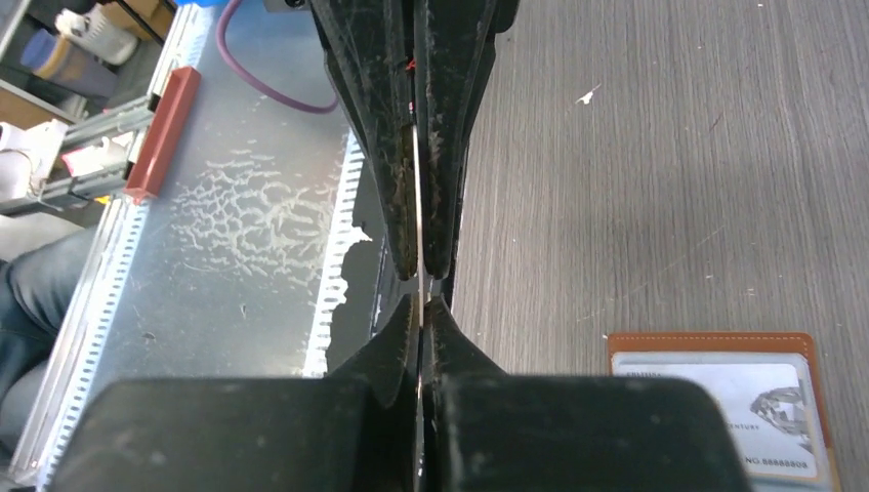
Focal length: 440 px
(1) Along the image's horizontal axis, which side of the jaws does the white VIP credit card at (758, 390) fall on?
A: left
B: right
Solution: B
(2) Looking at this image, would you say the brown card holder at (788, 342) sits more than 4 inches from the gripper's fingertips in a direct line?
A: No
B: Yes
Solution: B
